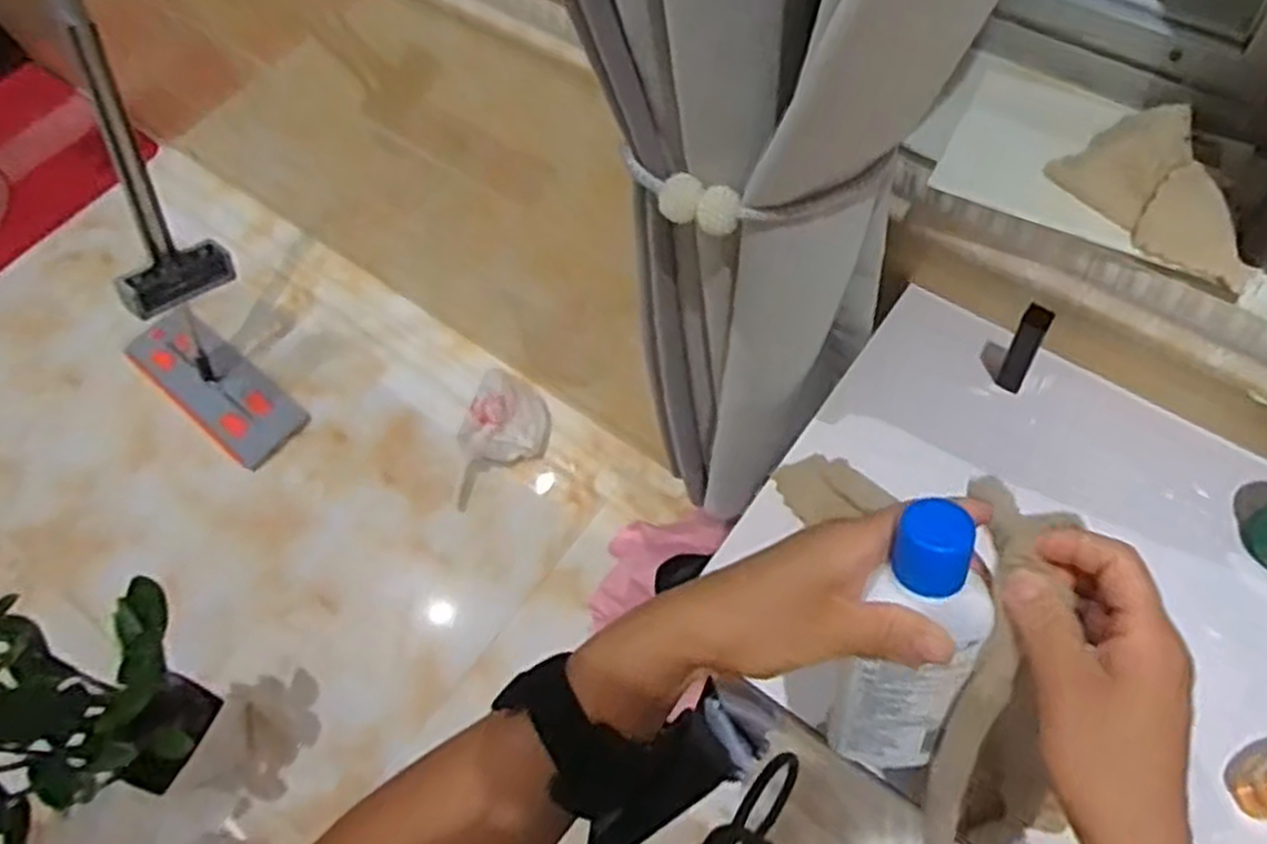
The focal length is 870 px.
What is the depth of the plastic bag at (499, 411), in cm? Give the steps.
Edge pixels: (500, 368), (500, 466)
Real size ≈ 18.6 cm
Apparent size = 466 - 368 = 98 px
Distance from the camera = focal length * real size / apparent size = 870 * 18.6 / 98 = 165.1 cm
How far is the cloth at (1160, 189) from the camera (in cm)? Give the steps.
Edge pixels: (1159, 106), (1235, 296)
Real size ≈ 13.2 cm
Apparent size = sqrt((1235 - 1159)^2 + (296 - 106)^2) = 205 px
Distance from the camera = focal length * real size / apparent size = 870 * 13.2 / 205 = 56.0 cm
